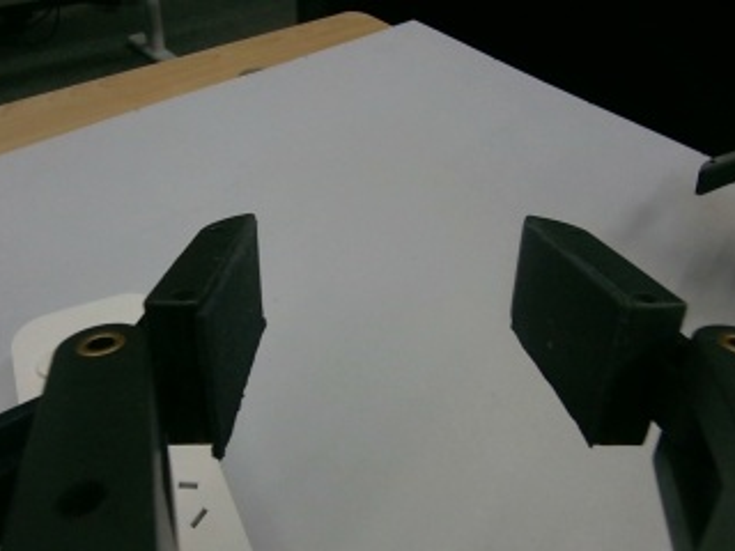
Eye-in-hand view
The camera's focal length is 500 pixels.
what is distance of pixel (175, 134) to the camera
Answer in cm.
about 40.5 centimeters

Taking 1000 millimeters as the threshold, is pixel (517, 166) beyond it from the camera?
no

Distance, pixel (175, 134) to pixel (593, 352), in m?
about 0.398 meters

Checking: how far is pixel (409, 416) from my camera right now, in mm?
about 267 millimeters

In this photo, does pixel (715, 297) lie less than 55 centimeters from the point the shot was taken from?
yes

